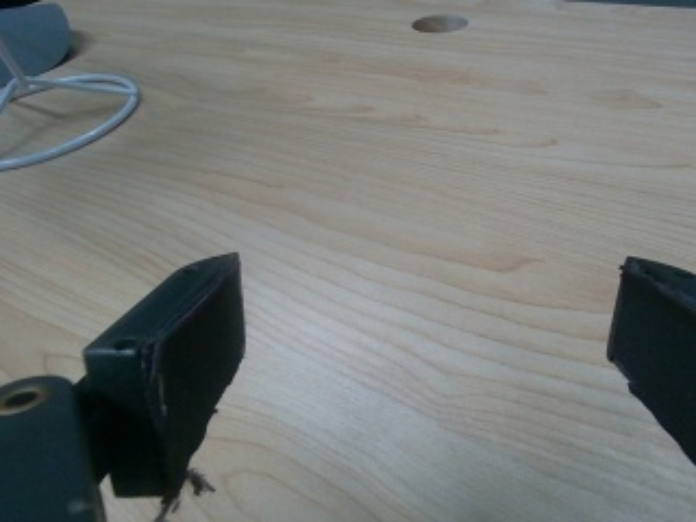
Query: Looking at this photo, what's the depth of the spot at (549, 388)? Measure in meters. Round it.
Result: 0.15 meters
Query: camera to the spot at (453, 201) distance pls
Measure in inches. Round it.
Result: 9 inches
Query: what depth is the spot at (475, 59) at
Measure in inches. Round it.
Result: 14 inches
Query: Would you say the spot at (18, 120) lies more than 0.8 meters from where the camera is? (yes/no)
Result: no
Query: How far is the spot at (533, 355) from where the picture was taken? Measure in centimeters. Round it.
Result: 16 centimeters
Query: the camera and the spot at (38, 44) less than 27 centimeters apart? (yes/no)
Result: no
